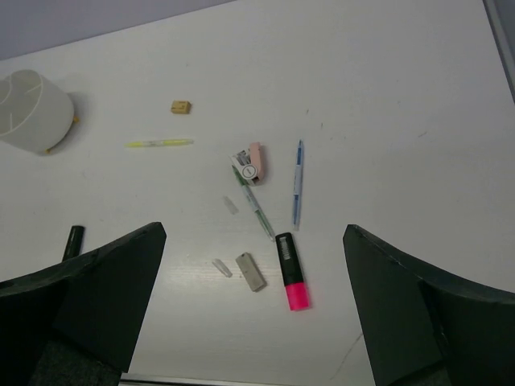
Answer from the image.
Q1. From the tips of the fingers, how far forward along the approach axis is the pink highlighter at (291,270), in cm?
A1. 11.3

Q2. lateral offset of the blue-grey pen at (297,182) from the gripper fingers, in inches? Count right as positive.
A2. 2.1

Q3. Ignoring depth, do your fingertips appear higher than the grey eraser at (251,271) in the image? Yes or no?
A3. yes

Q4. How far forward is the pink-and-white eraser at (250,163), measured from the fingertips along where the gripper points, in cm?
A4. 26.9

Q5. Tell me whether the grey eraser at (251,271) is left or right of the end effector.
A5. left

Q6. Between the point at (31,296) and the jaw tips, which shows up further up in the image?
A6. the jaw tips

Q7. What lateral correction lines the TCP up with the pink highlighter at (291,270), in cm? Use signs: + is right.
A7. 4.2

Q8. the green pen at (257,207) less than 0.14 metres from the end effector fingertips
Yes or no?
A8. no

